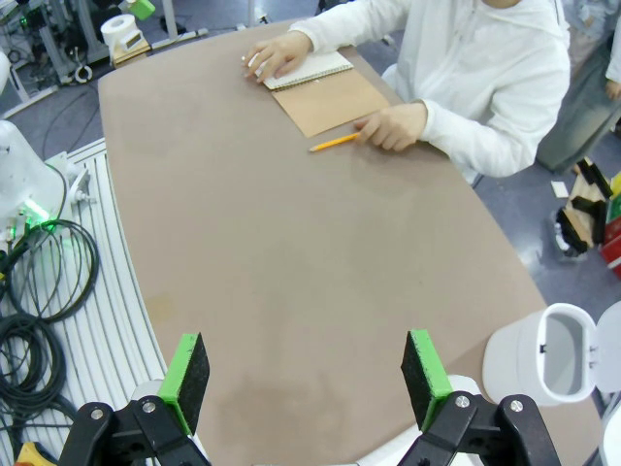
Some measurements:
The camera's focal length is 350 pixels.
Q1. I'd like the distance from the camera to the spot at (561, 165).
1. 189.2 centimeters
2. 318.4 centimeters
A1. 1

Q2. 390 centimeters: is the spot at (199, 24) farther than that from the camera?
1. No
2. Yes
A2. 1

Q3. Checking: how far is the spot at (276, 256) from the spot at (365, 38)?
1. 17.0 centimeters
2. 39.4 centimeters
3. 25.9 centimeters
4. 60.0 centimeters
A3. 4

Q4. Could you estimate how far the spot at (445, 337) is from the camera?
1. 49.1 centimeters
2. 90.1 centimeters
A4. 1

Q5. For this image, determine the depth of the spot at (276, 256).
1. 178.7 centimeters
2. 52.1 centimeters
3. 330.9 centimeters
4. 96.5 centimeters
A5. 2

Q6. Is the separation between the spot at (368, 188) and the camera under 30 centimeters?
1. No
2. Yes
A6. 1

